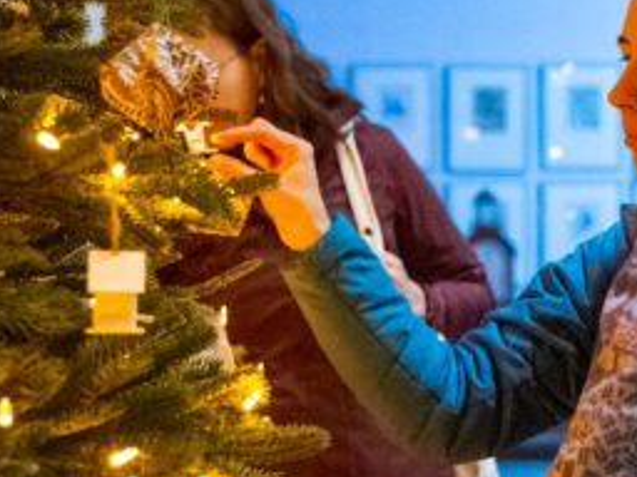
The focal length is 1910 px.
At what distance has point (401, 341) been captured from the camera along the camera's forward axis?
6.14 feet

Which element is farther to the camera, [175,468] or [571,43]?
[571,43]

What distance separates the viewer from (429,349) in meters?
1.89

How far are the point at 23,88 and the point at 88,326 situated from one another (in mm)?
241

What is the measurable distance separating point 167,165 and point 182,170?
17mm

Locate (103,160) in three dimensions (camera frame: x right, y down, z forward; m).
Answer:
(-0.19, -0.07, 1.67)

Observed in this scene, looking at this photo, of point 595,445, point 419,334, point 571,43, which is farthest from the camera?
point 571,43

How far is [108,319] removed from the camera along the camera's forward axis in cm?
160

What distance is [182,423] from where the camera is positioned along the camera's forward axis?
1717mm

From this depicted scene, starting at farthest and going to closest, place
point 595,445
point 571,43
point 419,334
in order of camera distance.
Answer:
point 571,43 → point 419,334 → point 595,445

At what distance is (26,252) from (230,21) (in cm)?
171

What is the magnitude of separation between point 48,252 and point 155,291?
108 mm

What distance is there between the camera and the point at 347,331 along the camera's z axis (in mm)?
1867

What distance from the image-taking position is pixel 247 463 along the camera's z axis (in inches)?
75.2

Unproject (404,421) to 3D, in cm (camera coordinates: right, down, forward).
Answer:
(9, 18, 190)

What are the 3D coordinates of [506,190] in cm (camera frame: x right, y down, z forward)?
(105, -27, 1069)

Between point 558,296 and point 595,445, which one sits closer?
point 595,445

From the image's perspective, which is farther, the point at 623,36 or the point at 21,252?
the point at 623,36

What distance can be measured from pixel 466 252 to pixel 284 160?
1630 mm

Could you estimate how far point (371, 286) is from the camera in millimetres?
1868

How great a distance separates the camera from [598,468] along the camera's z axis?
160cm

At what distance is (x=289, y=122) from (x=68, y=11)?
4.44 feet

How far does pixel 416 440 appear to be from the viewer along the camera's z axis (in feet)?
6.27
